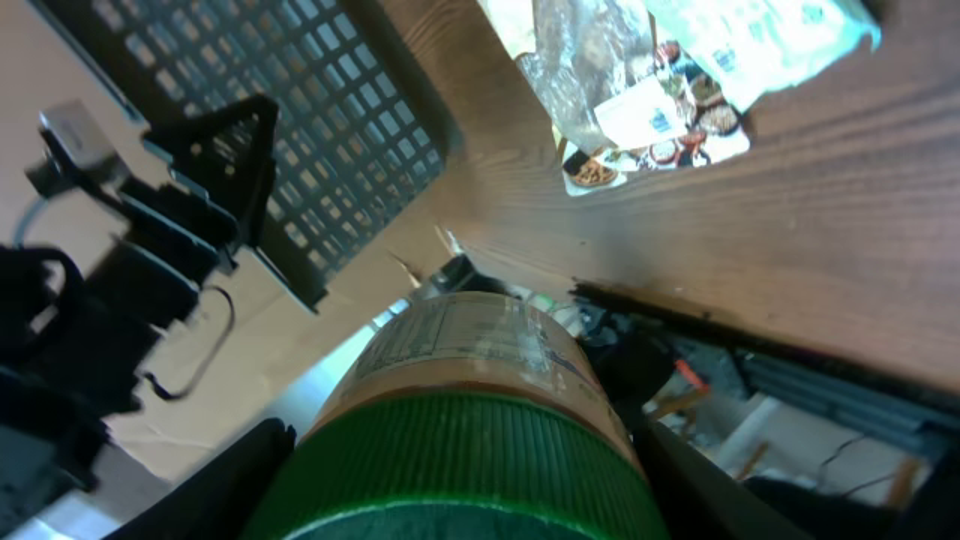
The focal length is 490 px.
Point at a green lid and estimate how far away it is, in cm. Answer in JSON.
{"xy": [438, 464], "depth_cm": 6.1}
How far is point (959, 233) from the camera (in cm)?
23.2
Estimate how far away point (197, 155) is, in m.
0.280
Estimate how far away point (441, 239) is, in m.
1.013
